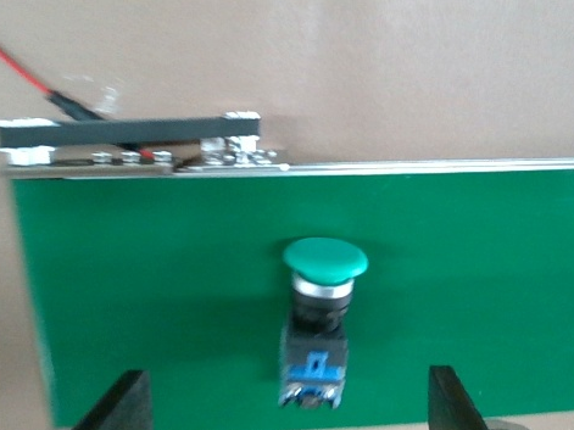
Q1. Estimate the true distance between the surface at [57, 219] and the surface at [10, 225]. Reply in plain English.
A1. Roughly 9.3 centimeters in a straight line.

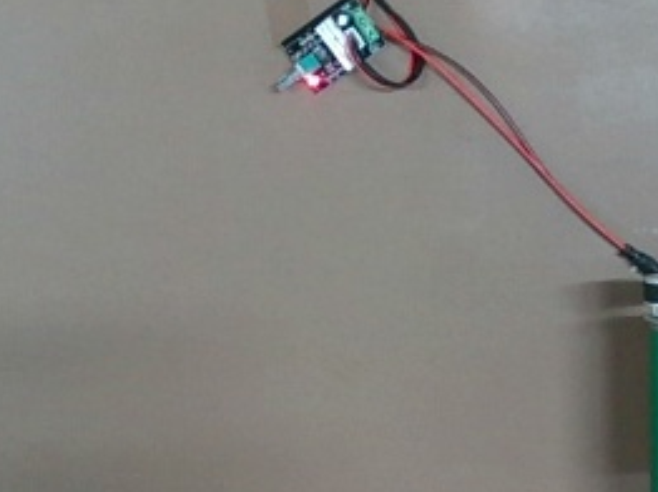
Q2. Estimate the true distance between the surface at [38, 242] and the surface at [302, 377]. Reply in plain English.
A2. Roughly 17.5 centimeters in a straight line.

